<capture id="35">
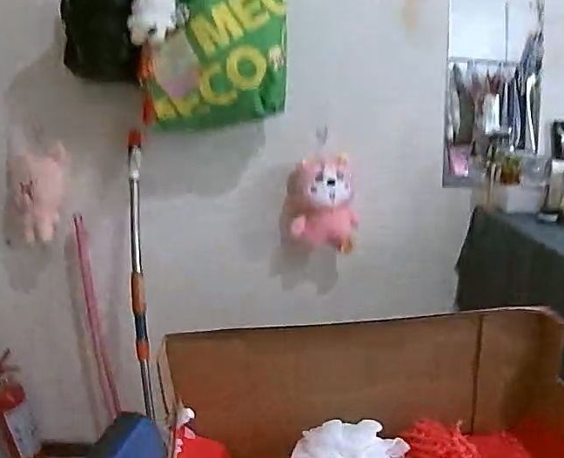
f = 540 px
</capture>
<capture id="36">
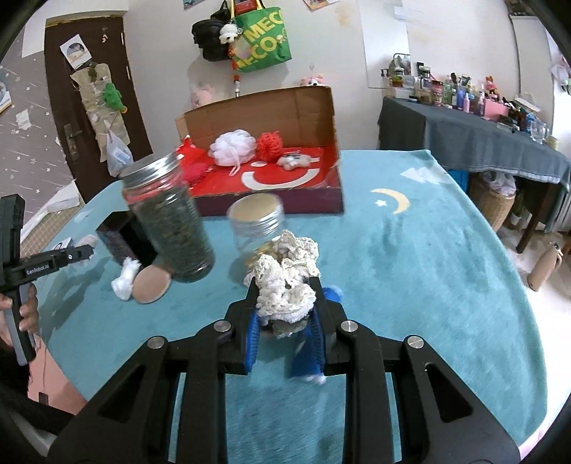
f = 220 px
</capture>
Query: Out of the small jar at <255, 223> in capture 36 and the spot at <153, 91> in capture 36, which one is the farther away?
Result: spot at <153, 91> in capture 36
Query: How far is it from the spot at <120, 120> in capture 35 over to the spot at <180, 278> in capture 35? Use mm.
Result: 450
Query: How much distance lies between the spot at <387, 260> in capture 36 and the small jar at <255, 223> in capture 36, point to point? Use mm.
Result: 134
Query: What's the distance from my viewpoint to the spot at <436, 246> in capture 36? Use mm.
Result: 196
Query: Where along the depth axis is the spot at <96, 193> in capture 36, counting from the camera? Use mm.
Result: 1086
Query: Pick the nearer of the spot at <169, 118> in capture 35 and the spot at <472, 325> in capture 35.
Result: spot at <472, 325> in capture 35
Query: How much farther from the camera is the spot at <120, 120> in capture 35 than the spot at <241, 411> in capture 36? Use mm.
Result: 1222
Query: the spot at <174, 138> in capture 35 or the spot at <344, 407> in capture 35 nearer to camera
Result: spot at <344, 407> in capture 35
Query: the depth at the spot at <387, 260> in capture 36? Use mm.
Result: 197
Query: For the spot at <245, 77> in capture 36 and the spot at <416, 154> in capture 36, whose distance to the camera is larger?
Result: spot at <245, 77> in capture 36
